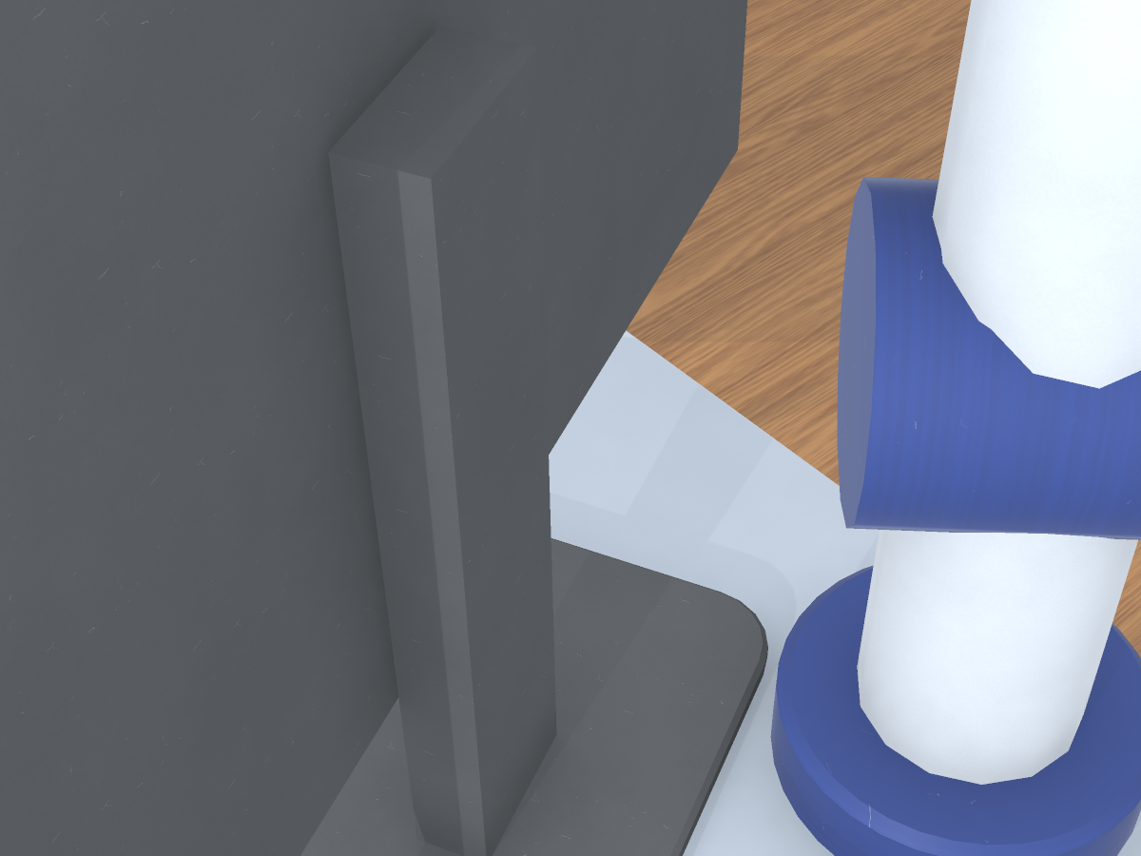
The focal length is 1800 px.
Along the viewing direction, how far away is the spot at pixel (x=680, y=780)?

594 millimeters.

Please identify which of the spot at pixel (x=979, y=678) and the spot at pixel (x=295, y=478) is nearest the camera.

The spot at pixel (x=295, y=478).

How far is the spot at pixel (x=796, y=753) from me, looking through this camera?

576 millimeters.

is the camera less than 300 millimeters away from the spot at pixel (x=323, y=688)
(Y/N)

N.

